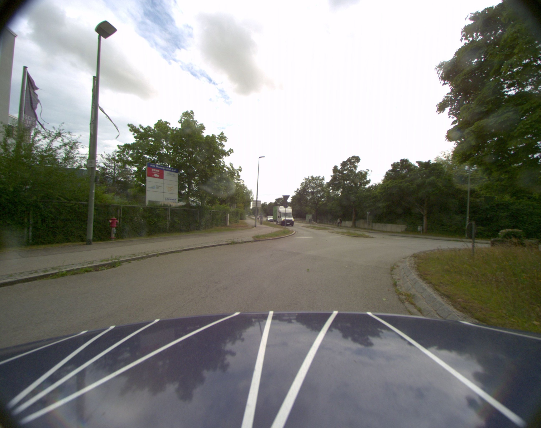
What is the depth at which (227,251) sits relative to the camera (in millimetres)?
8504

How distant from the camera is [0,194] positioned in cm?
615

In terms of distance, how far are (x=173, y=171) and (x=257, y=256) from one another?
31.5 ft

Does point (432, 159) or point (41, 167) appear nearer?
point (41, 167)

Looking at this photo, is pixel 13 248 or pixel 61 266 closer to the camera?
pixel 61 266

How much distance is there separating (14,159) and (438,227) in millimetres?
34105

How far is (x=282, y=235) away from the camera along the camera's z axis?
15382 millimetres

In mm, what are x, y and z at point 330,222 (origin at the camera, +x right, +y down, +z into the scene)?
(16087, 1653, 51535)

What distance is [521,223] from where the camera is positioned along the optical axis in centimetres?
1825

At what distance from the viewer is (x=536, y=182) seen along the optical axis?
684 cm

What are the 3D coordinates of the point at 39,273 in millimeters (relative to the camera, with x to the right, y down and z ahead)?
(-5716, 1411, 4673)

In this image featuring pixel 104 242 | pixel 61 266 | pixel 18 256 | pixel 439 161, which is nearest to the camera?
pixel 61 266

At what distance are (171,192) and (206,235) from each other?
4.02 m

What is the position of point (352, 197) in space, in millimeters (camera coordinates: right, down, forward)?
(13842, -3131, 32724)

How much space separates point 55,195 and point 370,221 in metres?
36.6

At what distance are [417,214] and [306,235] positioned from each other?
58.3ft

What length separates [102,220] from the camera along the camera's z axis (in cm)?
885

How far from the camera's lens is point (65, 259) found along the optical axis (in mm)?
5846

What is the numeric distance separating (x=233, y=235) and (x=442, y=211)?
25.8m

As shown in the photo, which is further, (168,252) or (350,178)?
(350,178)

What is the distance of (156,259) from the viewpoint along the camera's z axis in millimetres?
6568

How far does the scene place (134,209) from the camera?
10258mm

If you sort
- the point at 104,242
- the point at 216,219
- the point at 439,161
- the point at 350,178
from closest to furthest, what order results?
1. the point at 104,242
2. the point at 216,219
3. the point at 439,161
4. the point at 350,178
